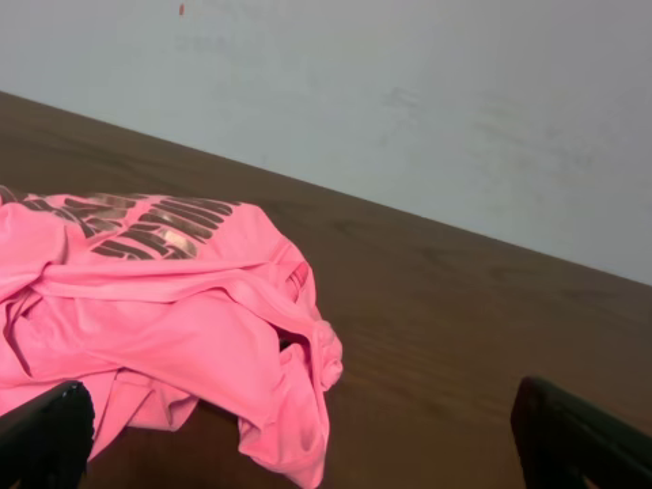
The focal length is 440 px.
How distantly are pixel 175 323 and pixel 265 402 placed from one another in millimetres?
79

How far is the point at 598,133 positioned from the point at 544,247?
0.562 feet

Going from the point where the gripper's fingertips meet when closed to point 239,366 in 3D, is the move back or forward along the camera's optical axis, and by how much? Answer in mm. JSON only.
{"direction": "forward", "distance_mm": 172}

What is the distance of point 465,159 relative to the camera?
0.605 m

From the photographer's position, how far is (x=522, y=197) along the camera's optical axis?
2.070 ft

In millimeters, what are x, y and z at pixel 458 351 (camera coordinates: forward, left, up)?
(409, -119, -97)

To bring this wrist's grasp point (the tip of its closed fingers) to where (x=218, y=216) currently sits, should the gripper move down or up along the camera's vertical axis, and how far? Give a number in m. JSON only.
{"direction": "up", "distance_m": 0.058}

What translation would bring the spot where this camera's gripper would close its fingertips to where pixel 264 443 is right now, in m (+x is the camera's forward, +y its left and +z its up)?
(0.155, 0.028, -0.080)

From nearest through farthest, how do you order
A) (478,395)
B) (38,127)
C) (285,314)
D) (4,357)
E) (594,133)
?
(4,357)
(285,314)
(478,395)
(38,127)
(594,133)

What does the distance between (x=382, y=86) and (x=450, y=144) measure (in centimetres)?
12.0

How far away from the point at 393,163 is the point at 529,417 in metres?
0.550

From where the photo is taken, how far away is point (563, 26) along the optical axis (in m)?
0.524

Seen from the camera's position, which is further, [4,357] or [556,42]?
[556,42]

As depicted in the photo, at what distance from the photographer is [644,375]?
1.557 ft

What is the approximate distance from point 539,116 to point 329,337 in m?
0.441

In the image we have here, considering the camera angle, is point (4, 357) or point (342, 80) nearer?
point (4, 357)

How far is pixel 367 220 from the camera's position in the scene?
57.9 cm

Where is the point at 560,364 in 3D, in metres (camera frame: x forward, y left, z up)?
(0.443, -0.227, -0.117)

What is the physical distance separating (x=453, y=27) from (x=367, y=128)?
15.1 centimetres

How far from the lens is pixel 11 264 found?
262 millimetres

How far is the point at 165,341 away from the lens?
0.272 m

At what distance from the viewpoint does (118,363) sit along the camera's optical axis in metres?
0.249

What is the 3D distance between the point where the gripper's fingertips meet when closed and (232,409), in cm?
16.9

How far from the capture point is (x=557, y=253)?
2.207 ft

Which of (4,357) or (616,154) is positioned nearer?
(4,357)

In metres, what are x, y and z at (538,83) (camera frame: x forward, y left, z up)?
(0.556, -0.259, 0.197)

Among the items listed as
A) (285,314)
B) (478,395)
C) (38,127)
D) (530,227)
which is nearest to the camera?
(285,314)
